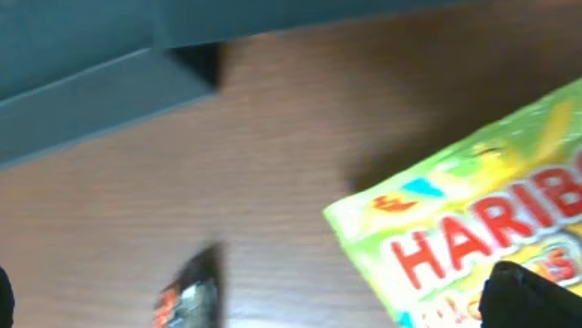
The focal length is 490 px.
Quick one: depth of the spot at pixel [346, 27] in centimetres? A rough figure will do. roughly 26 centimeters
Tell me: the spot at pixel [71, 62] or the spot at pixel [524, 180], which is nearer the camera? the spot at pixel [524, 180]
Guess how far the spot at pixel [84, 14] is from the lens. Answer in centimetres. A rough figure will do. roughly 29 centimeters
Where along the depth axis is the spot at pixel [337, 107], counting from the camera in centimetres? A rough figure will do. roughly 26 centimeters
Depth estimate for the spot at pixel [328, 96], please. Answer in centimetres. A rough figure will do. roughly 26 centimeters
